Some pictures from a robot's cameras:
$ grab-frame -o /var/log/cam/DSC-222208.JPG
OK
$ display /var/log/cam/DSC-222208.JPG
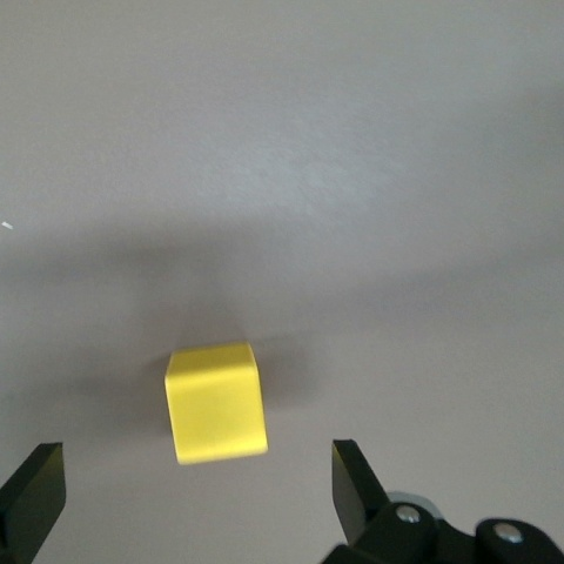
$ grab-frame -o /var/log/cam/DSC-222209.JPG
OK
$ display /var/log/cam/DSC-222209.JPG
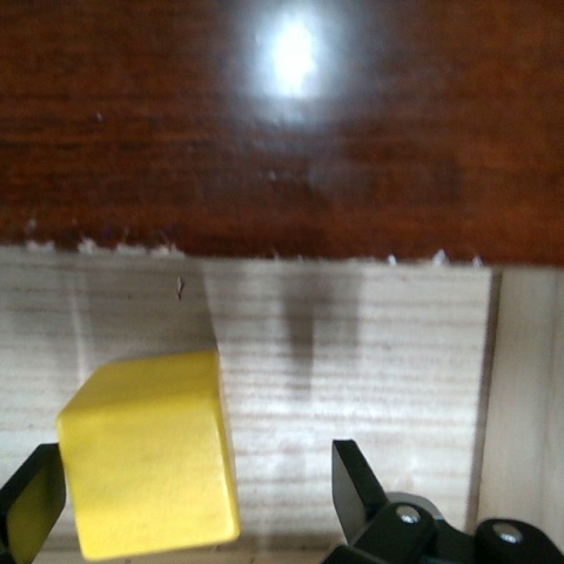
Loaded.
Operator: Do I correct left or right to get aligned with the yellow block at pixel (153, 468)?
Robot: Left for the yellow block at pixel (153, 468).
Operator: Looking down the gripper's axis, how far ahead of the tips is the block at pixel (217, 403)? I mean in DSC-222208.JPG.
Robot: That'd be 80 millimetres.
